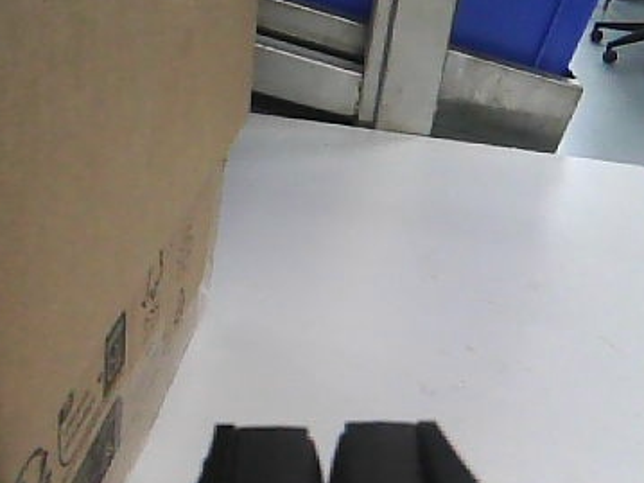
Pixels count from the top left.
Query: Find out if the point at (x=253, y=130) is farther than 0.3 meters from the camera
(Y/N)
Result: Y
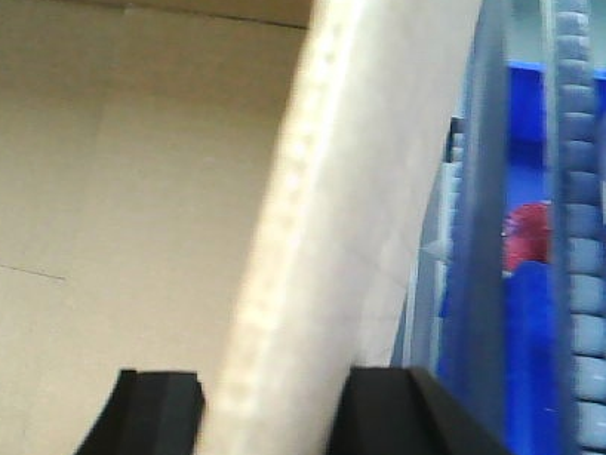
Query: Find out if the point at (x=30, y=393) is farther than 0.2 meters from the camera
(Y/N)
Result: Y
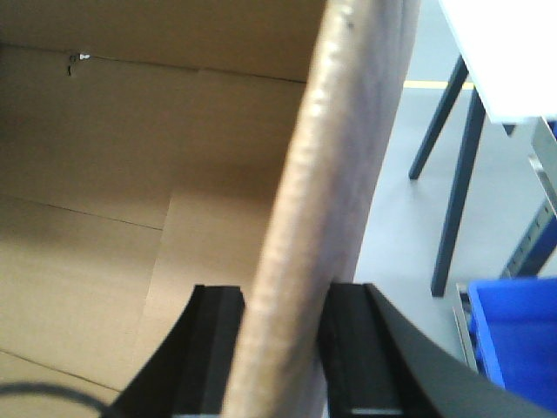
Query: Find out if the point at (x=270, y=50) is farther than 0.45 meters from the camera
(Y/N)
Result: N
